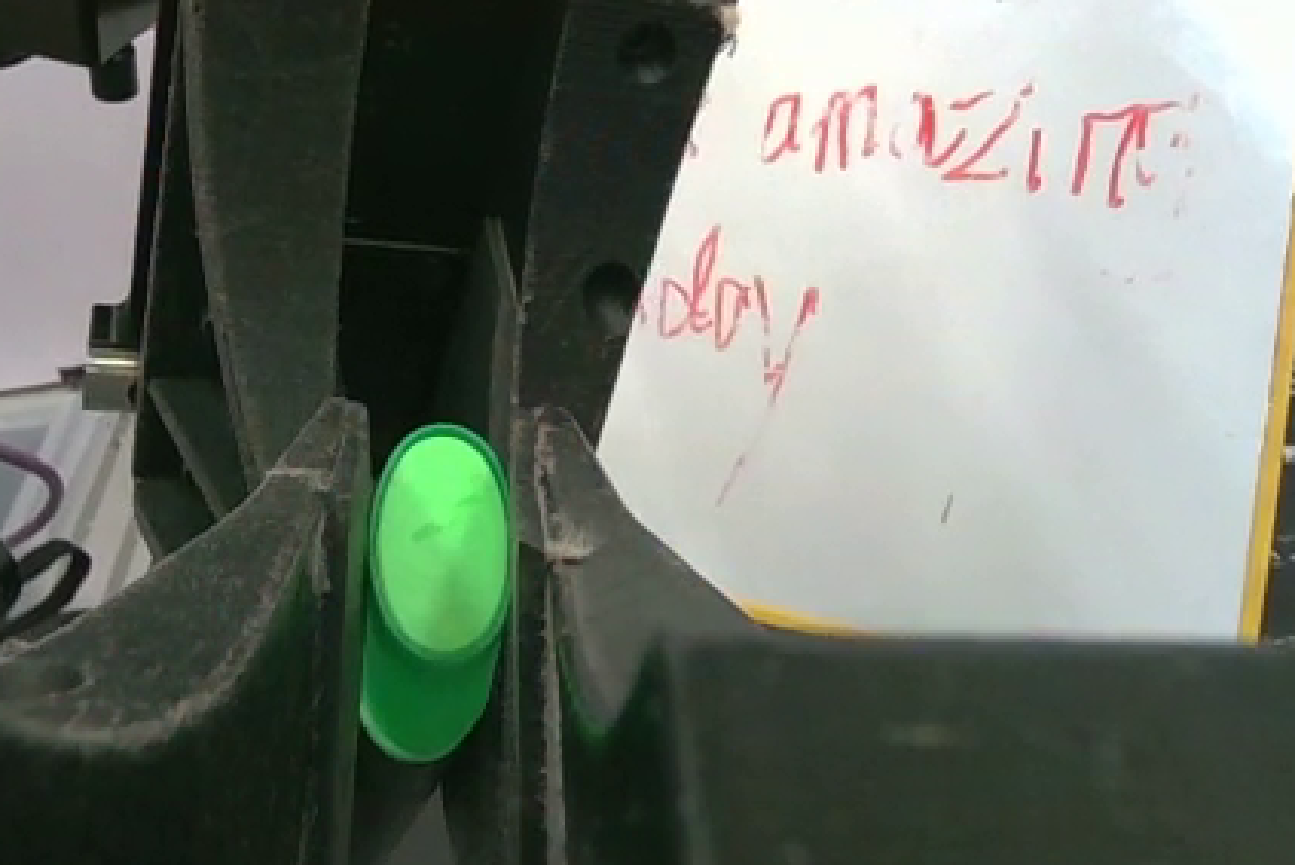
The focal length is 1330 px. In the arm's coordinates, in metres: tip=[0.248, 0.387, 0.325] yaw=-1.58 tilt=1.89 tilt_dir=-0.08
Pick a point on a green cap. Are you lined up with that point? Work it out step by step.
Green cap: at (441, 493)
Where the gripper would land, going straight down: below the image
Offset right in the image ≈ 0.001 m
Offset up in the image ≈ -0.016 m, after correcting for the viewing angle (in raw pixels, the point is above the landing spot)
Image right, in the arm's axes = (cos(yaw), sin(yaw)) = (cos(-1.58), sin(-1.58)) = (-0.009, -1.000)
Image up, in the arm's axes = (-sin(yaw), cos(yaw)) = (1.000, -0.009)
Move = offset right × image right + offset up × image up = 0.001 × (-0.009, -1.000) + (-0.016) × (1.000, -0.009) = (-0.016, -0.001) m
New position = tip + move = (0.248, 0.387) + (-0.016, -0.001) = (0.232, 0.386) m
Length of the move = √((-0.016)² + (-0.001)²) = 0.016 m
Lined up (within 0.02 m)? 0.016 < 0.02, so yes
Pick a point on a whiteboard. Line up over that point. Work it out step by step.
Whiteboard: at (945, 432)
Where the gripper would land, going straight down: below the image
Offset right in the image ≈ 0.127 m
Offset up in the image ≈ 0.260 m
Image right, in the arm's axes = (cos(yaw), sin(yaw)) = (cos(-1.58), sin(-1.58)) = (-0.009, -1.000)
Image up, in the arm's axes = (-sin(yaw), cos(yaw)) = (1.000, -0.009)
Move = offset right × image right + offset up × image up = 0.127 × (-0.009, -1.000) + 0.260 × (1.000, -0.009) = (0.259, -0.129) m
New position = tip + move = (0.248, 0.387) + (0.259, -0.129) = (0.507, 0.258) m
Length of the move = √(0.259² + (-0.129)²) = 0.289 m
Lined up already (within 0.02 m)? 0.289 ≥ 0.02, so no
